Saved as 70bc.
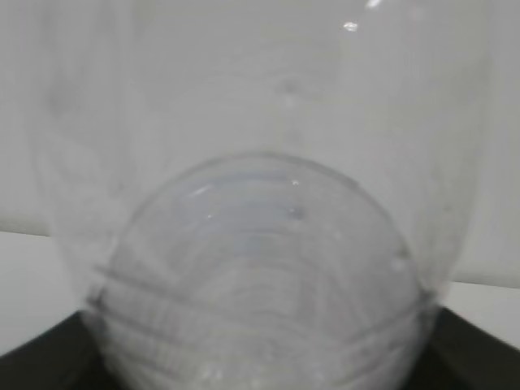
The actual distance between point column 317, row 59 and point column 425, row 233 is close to 0.190 metres.
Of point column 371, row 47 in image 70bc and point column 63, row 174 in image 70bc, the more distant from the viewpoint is point column 63, row 174 in image 70bc.
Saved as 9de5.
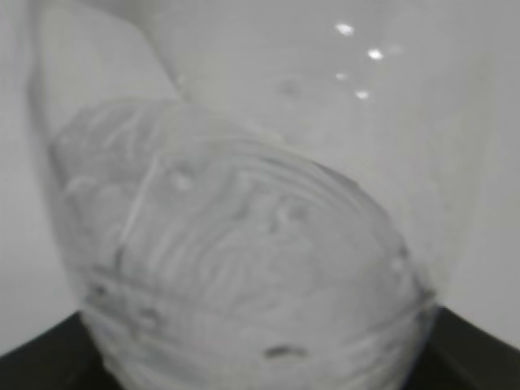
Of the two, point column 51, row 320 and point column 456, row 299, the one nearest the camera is point column 51, row 320.
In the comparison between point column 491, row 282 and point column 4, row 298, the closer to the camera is point column 4, row 298.
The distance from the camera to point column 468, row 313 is 0.345 metres.
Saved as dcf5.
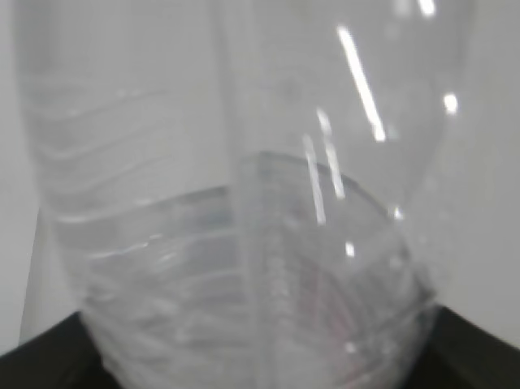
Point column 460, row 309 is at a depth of 0.336 metres.
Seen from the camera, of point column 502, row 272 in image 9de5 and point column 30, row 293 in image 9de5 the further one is point column 502, row 272 in image 9de5.
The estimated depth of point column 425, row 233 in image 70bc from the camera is 0.365 metres.
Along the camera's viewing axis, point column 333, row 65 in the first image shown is 0.289 metres out.
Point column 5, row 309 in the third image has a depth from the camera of 0.350 metres.
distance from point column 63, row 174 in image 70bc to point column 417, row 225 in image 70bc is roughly 0.327 metres
